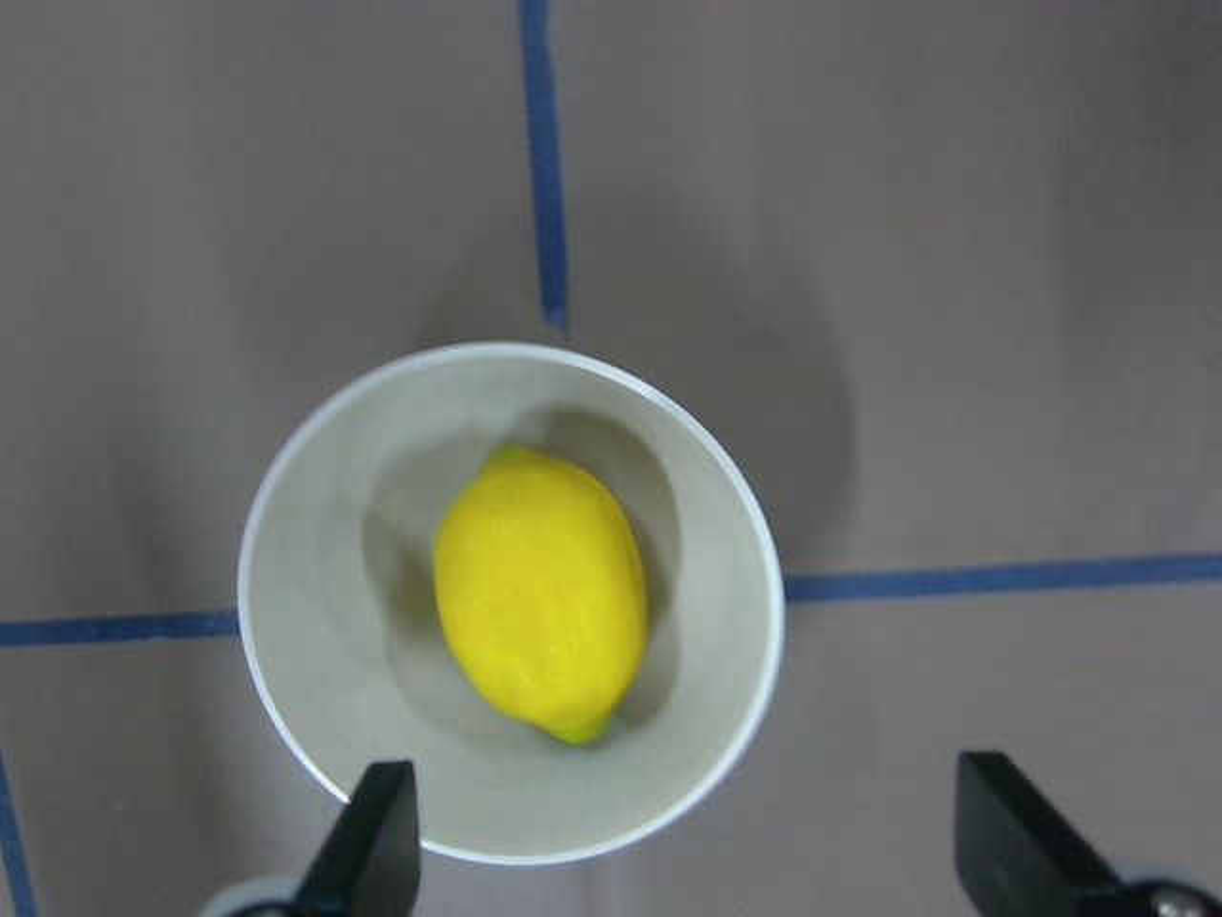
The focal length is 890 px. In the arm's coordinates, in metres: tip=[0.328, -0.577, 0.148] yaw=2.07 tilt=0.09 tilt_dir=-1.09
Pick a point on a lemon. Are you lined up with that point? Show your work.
Lemon: pixel (537, 558)
Where the gripper would land: (690, 588)
Error right in the picture ≈ -0.043 m
Error up in the picture ≈ 0.019 m
Picture right, in the arm's axes = (cos(yaw), sin(yaw)) = (cos(2.07), sin(2.07)) = (-0.479, 0.878)
Picture up, in the arm's axes = (-sin(yaw), cos(yaw)) = (-0.878, -0.479)
Move = error right · picture right + error up · picture up = -0.043 · (-0.479, 0.878) + 0.019 · (-0.878, -0.479) = (0.004, -0.047) m
Target = tip + move = (0.328, -0.577) + (0.004, -0.047) = (0.332, -0.624) m
Length of the move = √(0.004² + (-0.047)²) = 0.047 m
Lined up (within 0.02 m)? 0.047 ≥ 0.02, so no
